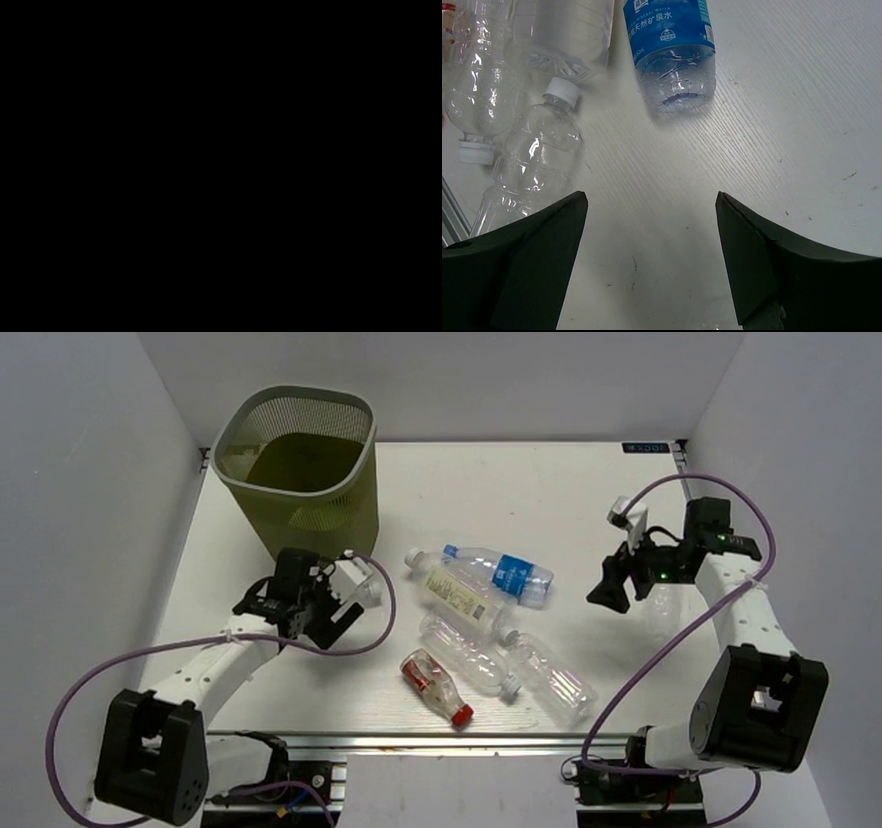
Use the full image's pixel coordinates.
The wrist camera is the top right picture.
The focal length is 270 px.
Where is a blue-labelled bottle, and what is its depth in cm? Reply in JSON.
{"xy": [672, 48], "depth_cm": 23.0}
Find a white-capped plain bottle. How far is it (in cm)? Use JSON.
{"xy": [535, 165], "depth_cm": 26.9}
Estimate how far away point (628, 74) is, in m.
0.290
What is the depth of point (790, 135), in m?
0.266
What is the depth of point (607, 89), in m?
0.292
